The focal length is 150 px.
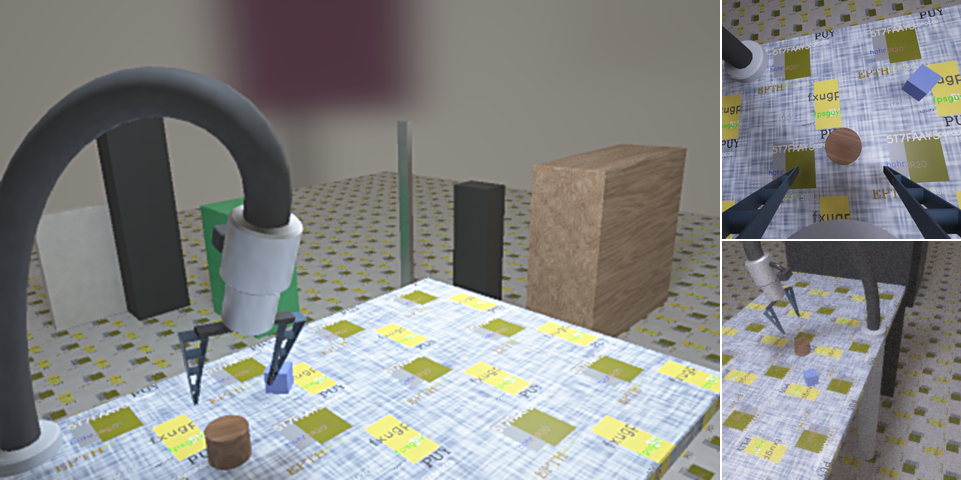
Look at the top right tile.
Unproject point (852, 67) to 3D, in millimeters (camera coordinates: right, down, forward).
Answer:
(20, -99, 292)

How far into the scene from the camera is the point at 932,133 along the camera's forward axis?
0.250 meters

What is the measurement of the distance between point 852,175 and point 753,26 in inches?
62.74

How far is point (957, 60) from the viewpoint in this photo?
0.880ft

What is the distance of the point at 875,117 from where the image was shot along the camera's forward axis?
0.877 ft

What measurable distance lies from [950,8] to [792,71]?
1.049 ft

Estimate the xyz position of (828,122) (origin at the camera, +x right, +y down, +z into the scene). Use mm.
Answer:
(-23, 5, 277)

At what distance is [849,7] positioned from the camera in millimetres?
1207

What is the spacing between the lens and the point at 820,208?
9.80 inches

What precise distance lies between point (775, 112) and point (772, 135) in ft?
0.147

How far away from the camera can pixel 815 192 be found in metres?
0.255

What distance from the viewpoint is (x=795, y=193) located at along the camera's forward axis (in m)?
0.259

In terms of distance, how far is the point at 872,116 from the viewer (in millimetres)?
268

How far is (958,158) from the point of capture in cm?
23.8

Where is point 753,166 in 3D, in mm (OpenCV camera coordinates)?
(-162, 88, 279)
